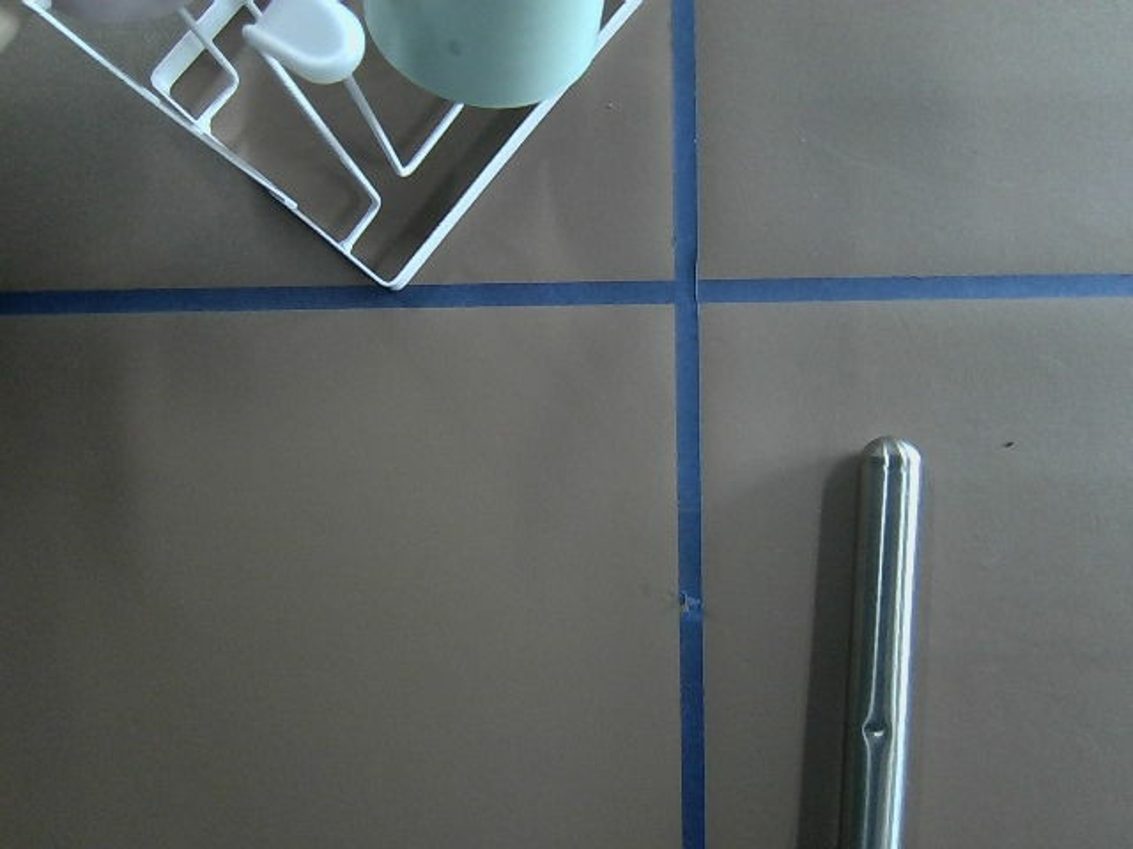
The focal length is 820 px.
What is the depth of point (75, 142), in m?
0.344
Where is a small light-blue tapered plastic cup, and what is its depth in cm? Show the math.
Pixel: (498, 53)
Edge pixels: (383, 53), (593, 53)
Apparent span = 593 − 383 = 210 px
Actual span ≈ 6.4 cm
Distance from the camera = focal length × actual span ÷ apparent span = 820 × 6.4 ÷ 210 = 25.0 cm
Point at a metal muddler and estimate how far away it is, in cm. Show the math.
Pixel: (887, 508)
Edge pixels: (853, 642), (913, 645)
Apparent span = √((913 − 853)² + (645 − 642)²) = 60 px
Actual span ≈ 2.5 cm
Distance from the camera = focal length × actual span ÷ apparent span = 820 × 2.5 ÷ 60 = 34.2 cm
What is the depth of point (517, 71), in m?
0.241
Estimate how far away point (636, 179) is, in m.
0.345
